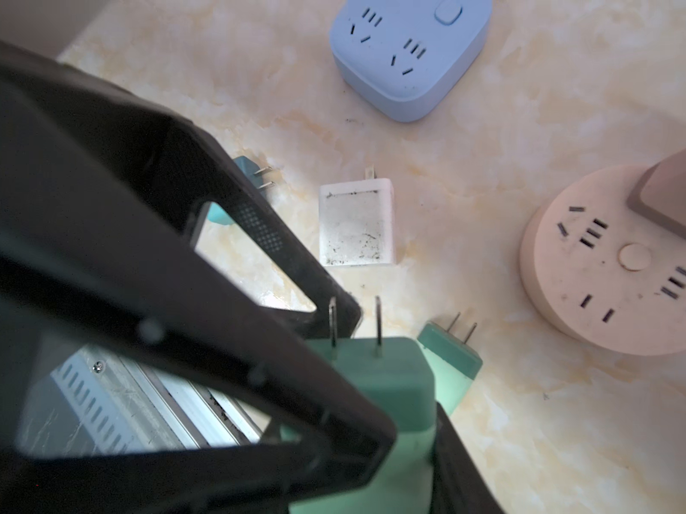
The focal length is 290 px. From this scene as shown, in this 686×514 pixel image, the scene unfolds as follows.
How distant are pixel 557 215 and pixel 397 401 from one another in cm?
16.4

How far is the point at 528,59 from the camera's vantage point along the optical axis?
8.10 inches

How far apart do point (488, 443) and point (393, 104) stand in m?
0.231

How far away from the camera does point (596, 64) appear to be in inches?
7.58

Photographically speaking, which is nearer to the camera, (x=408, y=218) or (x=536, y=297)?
(x=536, y=297)

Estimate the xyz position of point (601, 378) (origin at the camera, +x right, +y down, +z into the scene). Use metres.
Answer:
(0.166, 0.073, 0.176)

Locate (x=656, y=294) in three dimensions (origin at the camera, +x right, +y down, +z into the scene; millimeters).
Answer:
(172, 19, 150)

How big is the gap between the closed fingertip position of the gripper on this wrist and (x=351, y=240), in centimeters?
12.3

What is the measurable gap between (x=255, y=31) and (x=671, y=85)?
329 millimetres

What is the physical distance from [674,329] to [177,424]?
1.185ft

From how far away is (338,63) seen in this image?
8.86 inches

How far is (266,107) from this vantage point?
10.57 inches

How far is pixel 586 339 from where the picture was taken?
158 millimetres

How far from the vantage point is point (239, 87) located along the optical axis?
0.916 feet

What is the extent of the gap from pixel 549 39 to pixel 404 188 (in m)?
0.143

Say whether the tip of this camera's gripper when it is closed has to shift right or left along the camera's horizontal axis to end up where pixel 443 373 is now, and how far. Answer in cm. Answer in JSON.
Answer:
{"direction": "right", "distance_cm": 5.9}

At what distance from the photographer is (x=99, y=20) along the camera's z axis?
343 millimetres

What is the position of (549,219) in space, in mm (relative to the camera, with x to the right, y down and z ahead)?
(124, -21, 168)

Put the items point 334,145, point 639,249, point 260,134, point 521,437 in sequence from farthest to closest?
1. point 260,134
2. point 334,145
3. point 521,437
4. point 639,249

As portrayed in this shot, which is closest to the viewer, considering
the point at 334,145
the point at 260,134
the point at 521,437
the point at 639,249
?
the point at 639,249

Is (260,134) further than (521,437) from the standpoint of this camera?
Yes

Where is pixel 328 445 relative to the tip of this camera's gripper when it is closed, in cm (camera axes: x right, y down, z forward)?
(-0.7, -2.0, -4.4)

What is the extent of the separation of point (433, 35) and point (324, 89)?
0.097 metres

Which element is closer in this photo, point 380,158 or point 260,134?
point 380,158

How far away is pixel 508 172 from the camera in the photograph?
7.98 inches

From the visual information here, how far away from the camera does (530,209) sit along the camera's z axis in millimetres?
197

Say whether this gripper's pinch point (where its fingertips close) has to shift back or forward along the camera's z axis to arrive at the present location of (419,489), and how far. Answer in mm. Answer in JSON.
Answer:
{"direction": "back", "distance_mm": 32}
